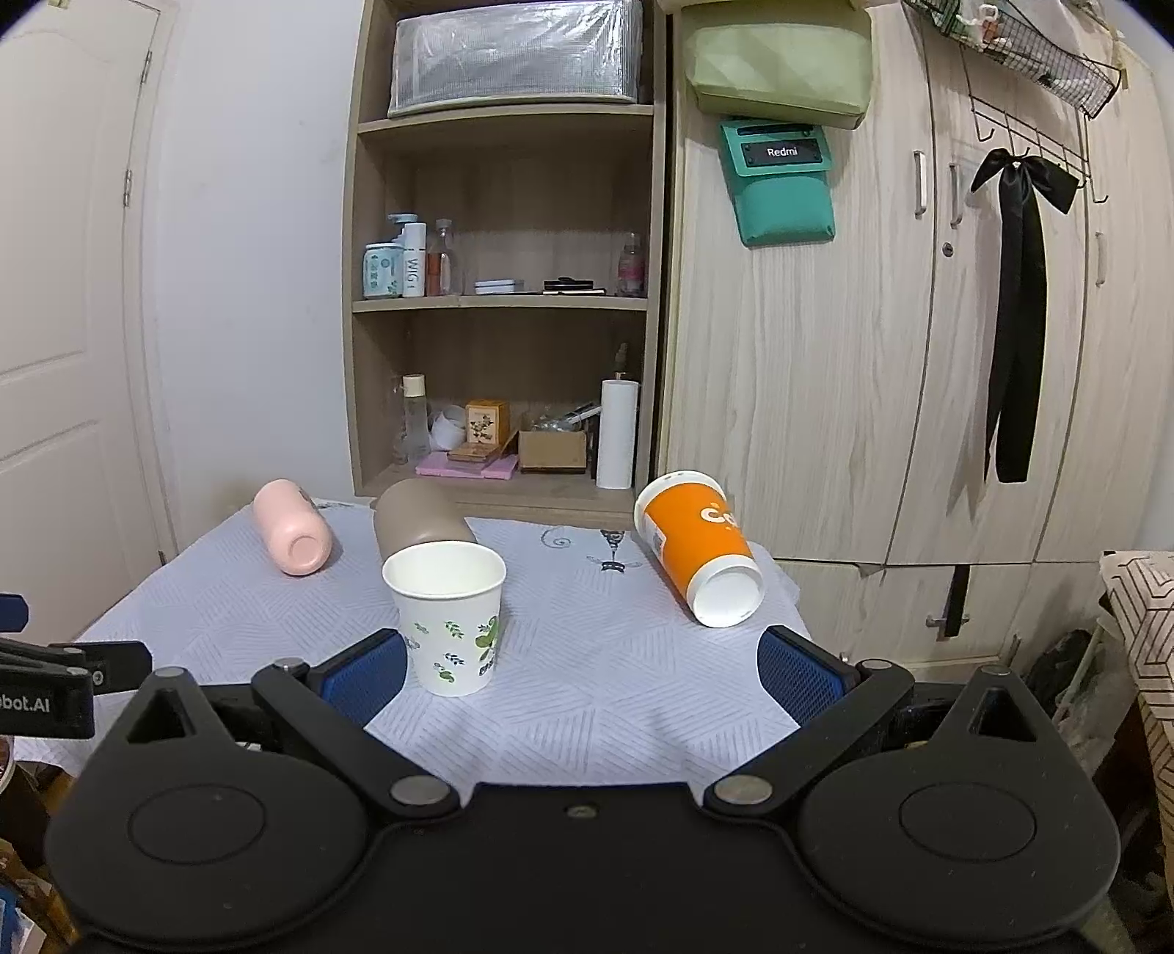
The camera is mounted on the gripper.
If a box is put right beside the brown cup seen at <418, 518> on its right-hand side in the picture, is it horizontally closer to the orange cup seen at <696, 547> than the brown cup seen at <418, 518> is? Yes
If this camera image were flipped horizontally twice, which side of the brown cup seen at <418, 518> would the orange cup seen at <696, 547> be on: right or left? Right
